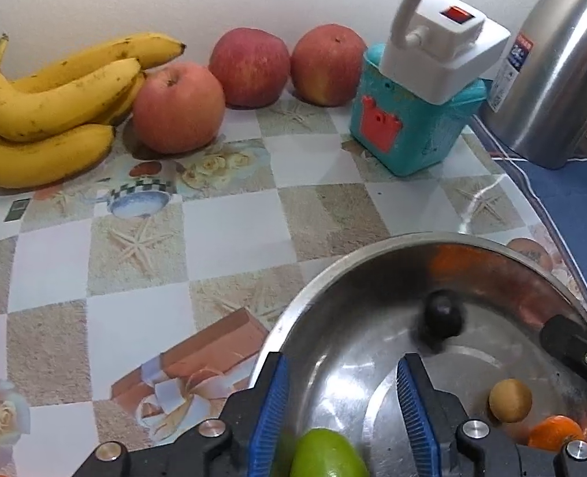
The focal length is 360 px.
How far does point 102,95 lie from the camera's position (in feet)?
0.736

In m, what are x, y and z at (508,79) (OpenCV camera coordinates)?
(0.222, -0.178, 0.302)

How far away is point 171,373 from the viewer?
16.9 cm

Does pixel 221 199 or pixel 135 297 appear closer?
pixel 135 297

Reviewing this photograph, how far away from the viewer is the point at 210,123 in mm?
248

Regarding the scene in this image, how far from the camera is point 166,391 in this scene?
164mm

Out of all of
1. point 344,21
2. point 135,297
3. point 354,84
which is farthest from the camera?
point 344,21

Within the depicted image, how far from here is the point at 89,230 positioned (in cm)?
21.5

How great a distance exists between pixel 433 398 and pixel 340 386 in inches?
3.73

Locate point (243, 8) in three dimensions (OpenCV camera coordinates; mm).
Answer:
(-58, -234, 304)

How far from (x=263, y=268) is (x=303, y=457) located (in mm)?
112

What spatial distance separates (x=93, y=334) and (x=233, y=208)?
12.0 cm

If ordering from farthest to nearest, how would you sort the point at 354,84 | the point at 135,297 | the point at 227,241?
the point at 354,84 → the point at 227,241 → the point at 135,297

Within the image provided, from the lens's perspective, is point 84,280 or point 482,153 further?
point 482,153

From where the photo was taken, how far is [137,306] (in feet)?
0.619

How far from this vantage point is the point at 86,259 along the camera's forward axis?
0.662 ft

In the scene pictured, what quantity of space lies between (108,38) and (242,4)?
5.48 inches

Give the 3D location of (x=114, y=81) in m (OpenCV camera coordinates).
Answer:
(-0.138, -0.120, 0.226)

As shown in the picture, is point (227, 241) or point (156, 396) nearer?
point (156, 396)

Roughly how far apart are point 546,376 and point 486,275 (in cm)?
8.3

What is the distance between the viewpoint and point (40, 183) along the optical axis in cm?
23.2

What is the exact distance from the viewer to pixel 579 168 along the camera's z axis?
1.097 ft

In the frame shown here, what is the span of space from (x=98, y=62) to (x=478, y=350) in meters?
0.359
